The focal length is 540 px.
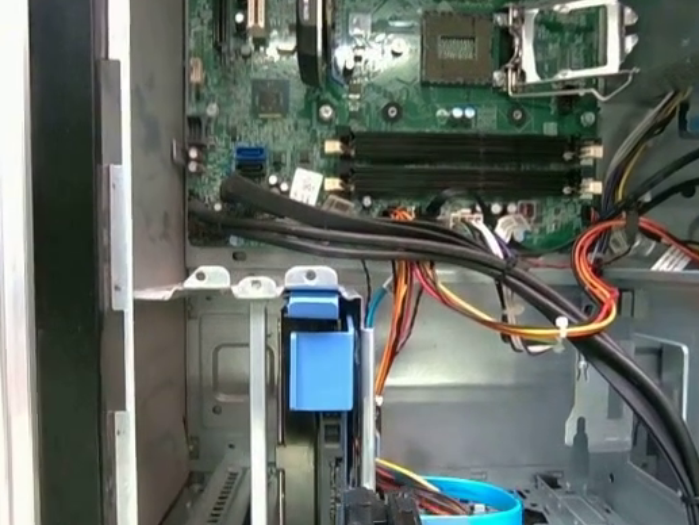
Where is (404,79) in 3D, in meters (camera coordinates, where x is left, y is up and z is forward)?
(-0.033, 0.108, 0.321)

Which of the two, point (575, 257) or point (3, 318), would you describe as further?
point (3, 318)

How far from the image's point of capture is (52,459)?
158 mm

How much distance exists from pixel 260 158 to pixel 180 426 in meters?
0.161

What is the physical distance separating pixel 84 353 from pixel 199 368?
0.175m

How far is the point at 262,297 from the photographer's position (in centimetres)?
17.7

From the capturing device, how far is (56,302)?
0.158 meters

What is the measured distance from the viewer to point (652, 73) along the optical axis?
0.291 m

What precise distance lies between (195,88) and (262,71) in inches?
1.60

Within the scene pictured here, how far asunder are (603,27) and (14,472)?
1.476 ft

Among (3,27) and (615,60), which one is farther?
(3,27)

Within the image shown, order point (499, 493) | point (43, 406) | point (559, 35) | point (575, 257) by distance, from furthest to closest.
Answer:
point (559, 35) → point (575, 257) → point (499, 493) → point (43, 406)

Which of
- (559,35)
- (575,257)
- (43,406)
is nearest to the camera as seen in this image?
(43,406)

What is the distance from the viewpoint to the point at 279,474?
0.182 meters

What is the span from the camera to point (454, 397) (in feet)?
1.112

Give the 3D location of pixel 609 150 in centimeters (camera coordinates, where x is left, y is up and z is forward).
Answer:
(-16.1, 6.9, 33.3)

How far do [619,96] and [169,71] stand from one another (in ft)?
0.864

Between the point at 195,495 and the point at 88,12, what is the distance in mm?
244

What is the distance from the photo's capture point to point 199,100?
31.6 cm

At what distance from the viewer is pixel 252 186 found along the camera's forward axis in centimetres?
25.4

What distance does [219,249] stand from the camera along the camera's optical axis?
1.057 ft

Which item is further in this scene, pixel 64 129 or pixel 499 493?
pixel 499 493

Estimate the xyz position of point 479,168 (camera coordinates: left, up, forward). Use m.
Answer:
(-0.076, 0.055, 0.316)
